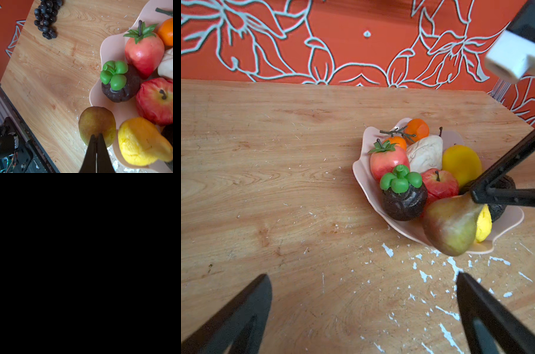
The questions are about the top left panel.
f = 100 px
**Question:** How wide must the gripper open to fit around the crinkled yellow fruit at (141, 145)?
**Answer:** 5.4 cm

**Question:** Identify the one closer to the camera: the crinkled yellow fruit at (141, 145) or the red strawberry-shaped fruit at (144, 55).
**Answer:** the crinkled yellow fruit

**Question:** depth of the greenish-brown plastic pear at (96, 121)
**Answer:** 11.3 cm

